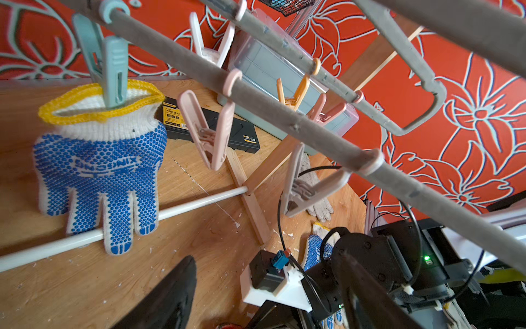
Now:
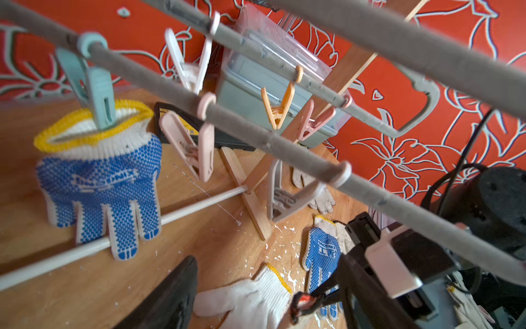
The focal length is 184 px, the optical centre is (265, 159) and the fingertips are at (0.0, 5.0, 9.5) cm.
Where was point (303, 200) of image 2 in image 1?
[322, 193]
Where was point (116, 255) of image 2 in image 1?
[108, 249]
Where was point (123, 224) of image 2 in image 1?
[119, 216]
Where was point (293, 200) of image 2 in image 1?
[311, 193]
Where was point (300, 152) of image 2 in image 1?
[329, 135]
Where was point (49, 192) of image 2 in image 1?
[44, 175]
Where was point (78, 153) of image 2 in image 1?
[83, 131]
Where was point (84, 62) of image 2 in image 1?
[100, 34]
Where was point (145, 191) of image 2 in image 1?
[145, 182]
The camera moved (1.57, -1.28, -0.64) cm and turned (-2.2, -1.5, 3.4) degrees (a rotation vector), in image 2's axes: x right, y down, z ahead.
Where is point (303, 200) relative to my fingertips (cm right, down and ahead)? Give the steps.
In image 1: (322, 193)
Lens distortion: small
With the camera's turn undone = (322, 193) rotated by (2.2, 1.5, -3.4) degrees = (329, 182)
Parallax in x = 329 - 303 = 26 px
Pixels from centre = 329 - 265 = 64 px
Depth = (focal length * move right - pixels from centre * move ahead) / parallax = (184 * 1.57 - 64 * (-0.64)) / 26 = (288.88 - (-40.96)) / 26 = 329.84 / 26 = 12.7 cm
Right of the camera = (x - centre x) * depth / focal length = (303 - 265) * 12.7 / 184 = 2.6 cm
Down from the camera = (y - centre y) * depth / focal length = (200 - 159) * 12.7 / 184 = 2.8 cm
From the fingertips = (right, down, depth) - fingertips = (2.6, 2.8, 12.7) - (0.0, 5.0, 9.5) = (2.6, -2.2, 3.2) cm
Between the fingers? no
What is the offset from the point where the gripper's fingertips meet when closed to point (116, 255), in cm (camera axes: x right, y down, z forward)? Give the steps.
In image 1: (108, 249)
Lens distortion: small
With the camera's turn undone = (108, 249) rotated by (2.2, 1.5, -3.4) degrees = (124, 247)
Parallax in x = 124 - 116 = 8 px, too small to triangulate
Estimated depth ≈ 24.4 cm
Right of the camera ≈ -19.9 cm
Down from the camera ≈ 11.9 cm
From the fingertips = (right, down, depth) - fingertips = (-19.9, 11.9, 24.4) - (0.0, 5.0, 9.5) = (-19.9, 6.9, 14.9) cm
Between the fingers? no
